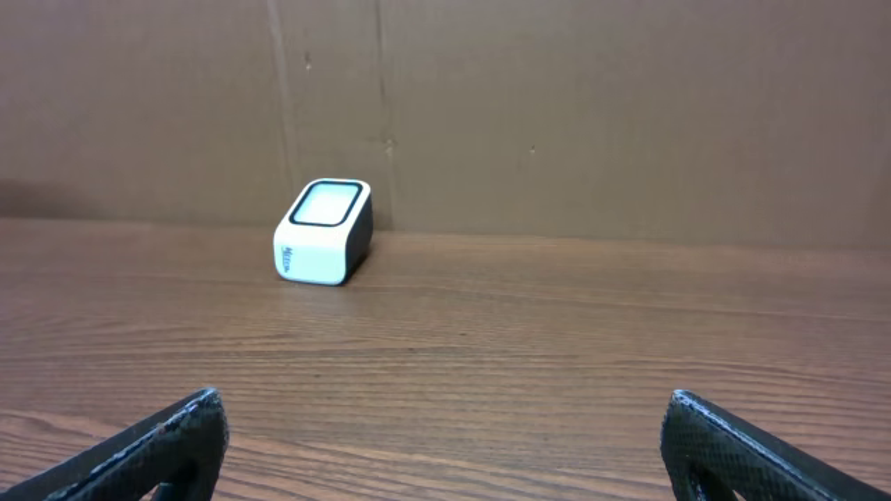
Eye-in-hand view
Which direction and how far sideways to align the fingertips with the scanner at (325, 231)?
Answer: Left 13.3 centimetres
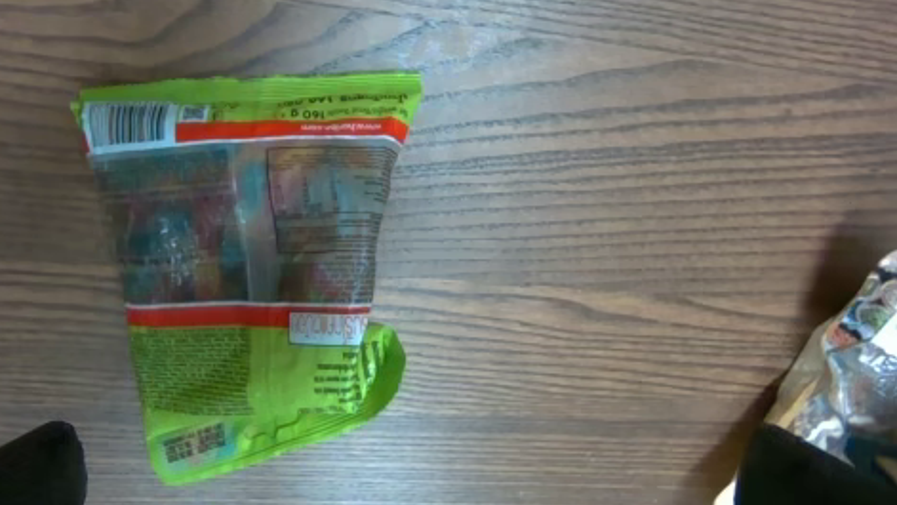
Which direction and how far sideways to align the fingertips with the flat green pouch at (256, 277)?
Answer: Left 5.7 centimetres
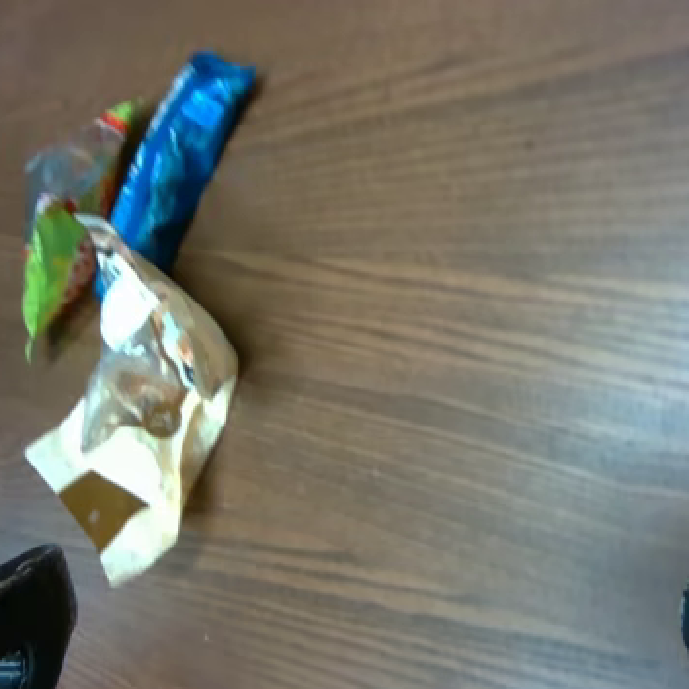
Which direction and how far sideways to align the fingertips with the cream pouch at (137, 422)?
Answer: Left 15.0 centimetres
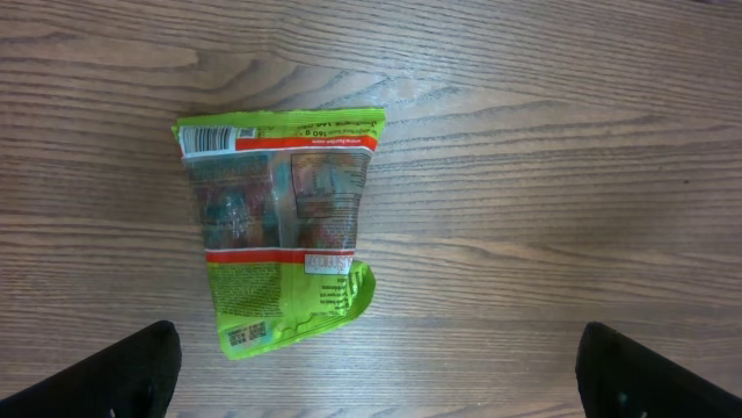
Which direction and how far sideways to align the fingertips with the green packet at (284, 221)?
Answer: Left 5.7 centimetres
